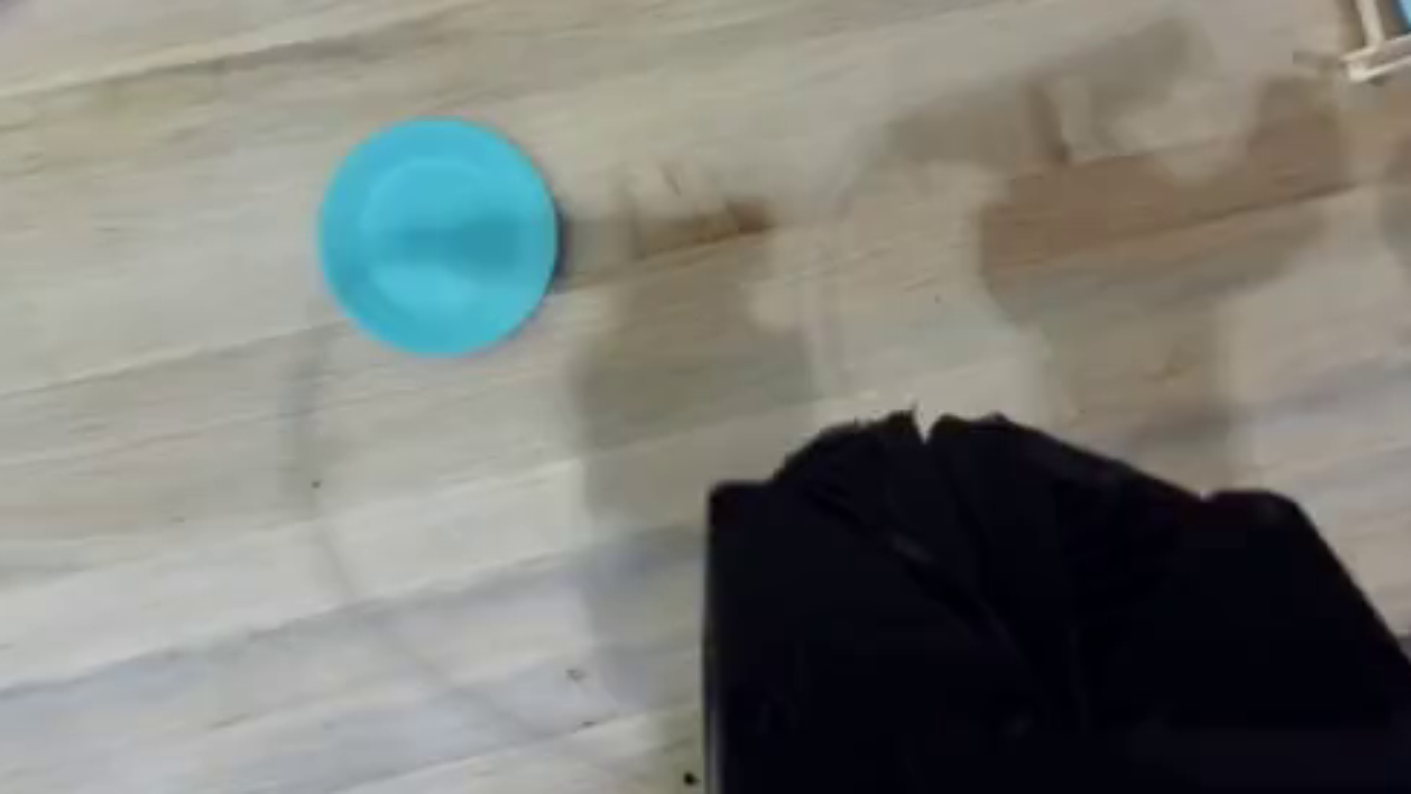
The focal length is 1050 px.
Query: For my lab report, what is the width of the blue plate at pixel 440,217?
(A) 11.4cm
(B) 48.0cm
(C) 23.4cm
(D) 98.6cm
Result: (A)
Query: Please tell me the depth of the blue plate at pixel 440,217 as seen from the camera.
(A) 27.1cm
(B) 99.2cm
(C) 51.9cm
(D) 14.2cm
Result: (C)
